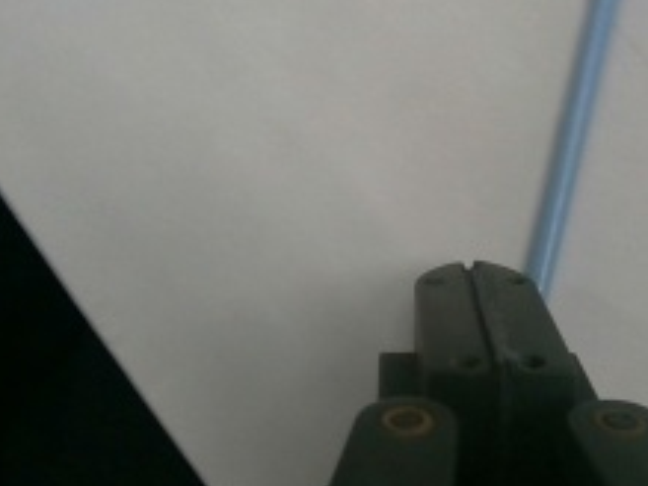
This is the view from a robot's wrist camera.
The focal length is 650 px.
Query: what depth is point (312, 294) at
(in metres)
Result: About 0.118 m.
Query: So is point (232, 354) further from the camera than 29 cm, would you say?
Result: no
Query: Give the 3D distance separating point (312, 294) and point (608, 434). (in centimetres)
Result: Best guess: 6.8 cm.
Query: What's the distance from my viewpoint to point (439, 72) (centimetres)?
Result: It's roughly 12.0 cm from the lens.
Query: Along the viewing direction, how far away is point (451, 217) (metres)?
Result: The depth is 0.115 m.
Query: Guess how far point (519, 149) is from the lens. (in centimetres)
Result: Its depth is about 11.4 cm.
